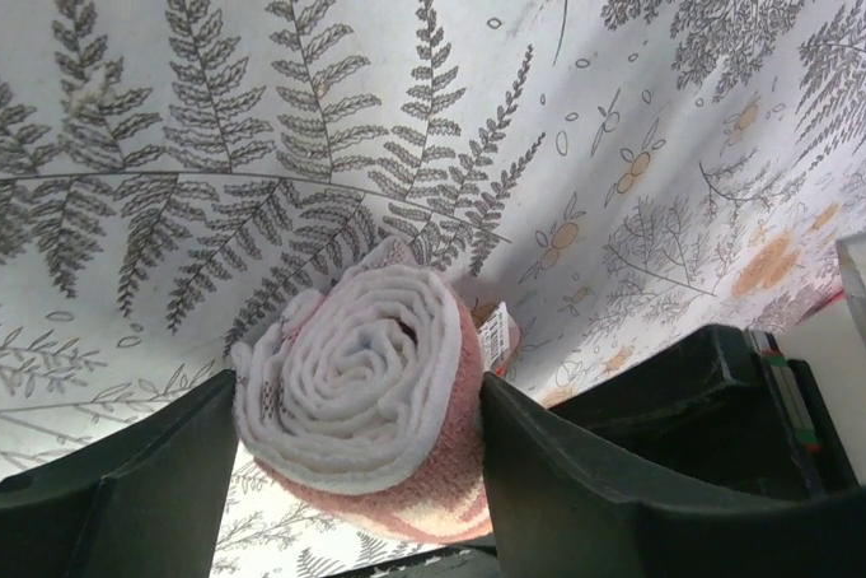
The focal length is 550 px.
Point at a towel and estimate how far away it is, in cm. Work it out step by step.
Pixel: (361, 372)
Edges: (353, 266), (364, 528)
Size in pixels = sqrt((364 - 353)^2 + (528 - 266)^2) = 262 px
True size ≈ 6.7 cm
Depth = focal length * true size / size in pixels = 550 * 6.7 / 262 = 14.1 cm
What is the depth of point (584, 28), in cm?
14.3
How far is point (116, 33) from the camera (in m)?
0.09
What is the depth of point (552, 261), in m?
0.20
